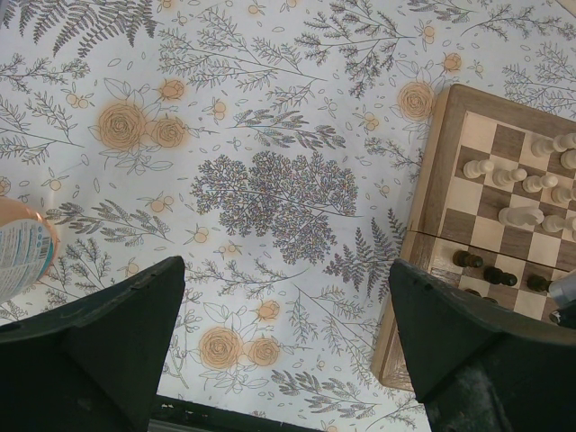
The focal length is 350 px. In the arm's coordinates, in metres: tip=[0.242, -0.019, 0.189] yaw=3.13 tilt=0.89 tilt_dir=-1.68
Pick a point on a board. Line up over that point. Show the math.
Board: pixel (477, 125)
Going straight down, the gripper lands at: (263, 243)
Gap right in the image ~ 0.197 m
Gap up in the image ~ 0.112 m
Image right, in the arm's axes = (cos(yaw), sin(yaw)) = (cos(3.13), sin(3.13)) = (-1.000, 0.012)
Image up, in the arm's axes = (-sin(yaw), cos(yaw)) = (-0.012, -1.000)
Move = gap right * image right + gap up * image up = 0.197 * (-1.000, 0.012) + 0.112 * (-0.012, -1.000) = (-0.198, -0.110) m
Target = tip + move = (0.242, -0.019) + (-0.198, -0.110) = (0.044, -0.129) m
Length of the move = sqrt((-0.198)**2 + (-0.110)**2) = 0.227 m
Lined up to begin with (within 0.02 m)? 0.227 >= 0.02, so no
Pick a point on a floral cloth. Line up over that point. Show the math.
Floral cloth: pixel (240, 137)
Going straight down, the gripper lands at: (263, 243)
Gap right in the image ~ -0.022 m
Gap up in the image ~ 0.098 m
Image right, in the arm's axes = (cos(yaw), sin(yaw)) = (cos(3.13), sin(3.13)) = (-1.000, 0.012)
Image up, in the arm's axes = (-sin(yaw), cos(yaw)) = (-0.012, -1.000)
Move = gap right * image right + gap up * image up = -0.022 * (-1.000, 0.012) + 0.098 * (-0.012, -1.000) = (0.021, -0.098) m
Target = tip + move = (0.242, -0.019) + (0.021, -0.098) = (0.263, -0.117) m
Length of the move = sqrt(0.021**2 + (-0.098)**2) = 0.100 m
Lined up to begin with (within 0.02 m)? 0.100 >= 0.02, so no
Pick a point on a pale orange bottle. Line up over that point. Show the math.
Pale orange bottle: pixel (29, 242)
Going straight down, the gripper lands at: (263, 243)
Gap right in the image ~ -0.178 m
Gap up in the image ~ 0.002 m
Image right, in the arm's axes = (cos(yaw), sin(yaw)) = (cos(3.13), sin(3.13)) = (-1.000, 0.012)
Image up, in the arm's axes = (-sin(yaw), cos(yaw)) = (-0.012, -1.000)
Move = gap right * image right + gap up * image up = -0.178 * (-1.000, 0.012) + 0.002 * (-0.012, -1.000) = (0.178, -0.004) m
Target = tip + move = (0.242, -0.019) + (0.178, -0.004) = (0.420, -0.023) m
Length of the move = sqrt(0.178**2 + (-0.004)**2) = 0.178 m
Lined up to begin with (within 0.02 m)? 0.178 >= 0.02, so no
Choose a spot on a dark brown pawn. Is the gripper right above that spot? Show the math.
Dark brown pawn: pixel (536, 283)
Going straight down, the gripper lands at: (263, 243)
Gap right in the image ~ 0.253 m
Gap up in the image ~ -0.034 m
Image right, in the arm's axes = (cos(yaw), sin(yaw)) = (cos(3.13), sin(3.13)) = (-1.000, 0.012)
Image up, in the arm's axes = (-sin(yaw), cos(yaw)) = (-0.012, -1.000)
Move = gap right * image right + gap up * image up = 0.253 * (-1.000, 0.012) + (-0.034) * (-0.012, -1.000) = (-0.253, 0.037) m
Target = tip + move = (0.242, -0.019) + (-0.253, 0.037) = (-0.011, 0.018) m
Length of the move = sqrt((-0.253)**2 + 0.037**2) = 0.256 m
Lined up (within 0.02 m)? 0.256 >= 0.02, so no
